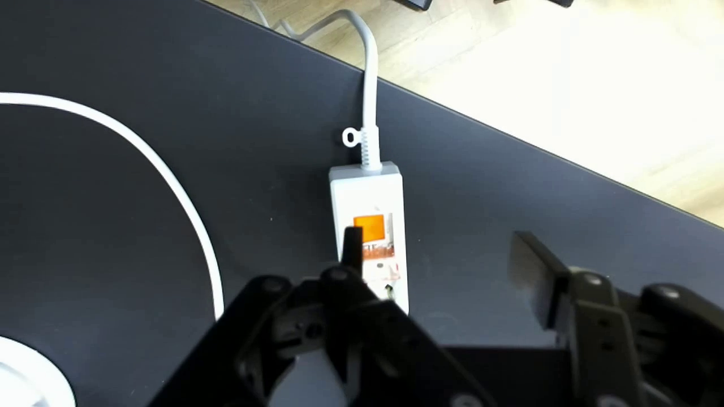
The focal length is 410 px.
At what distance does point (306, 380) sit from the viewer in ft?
1.267

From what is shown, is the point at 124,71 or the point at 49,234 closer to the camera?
the point at 124,71

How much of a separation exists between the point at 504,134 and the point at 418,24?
806 millimetres

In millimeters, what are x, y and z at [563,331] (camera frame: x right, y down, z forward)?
(56, 35, 116)

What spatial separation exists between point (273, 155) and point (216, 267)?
102 millimetres

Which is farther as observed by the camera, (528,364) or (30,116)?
(30,116)

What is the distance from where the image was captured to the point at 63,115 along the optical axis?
28.3 centimetres

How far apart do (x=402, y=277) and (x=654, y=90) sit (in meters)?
1.174

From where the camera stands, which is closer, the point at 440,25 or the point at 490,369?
the point at 490,369

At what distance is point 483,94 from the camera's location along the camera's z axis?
1093 millimetres

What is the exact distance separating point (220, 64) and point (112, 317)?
22.5 cm

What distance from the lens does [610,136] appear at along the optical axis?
3.795ft

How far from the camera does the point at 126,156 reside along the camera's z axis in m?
0.297

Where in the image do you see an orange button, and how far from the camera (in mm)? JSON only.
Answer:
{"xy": [373, 228], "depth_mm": 288}

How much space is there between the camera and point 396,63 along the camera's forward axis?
1.048 meters

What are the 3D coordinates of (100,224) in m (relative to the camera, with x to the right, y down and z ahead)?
(-0.198, 0.015, 0.312)

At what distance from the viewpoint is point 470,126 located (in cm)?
31.3

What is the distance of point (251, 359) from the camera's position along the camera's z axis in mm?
89
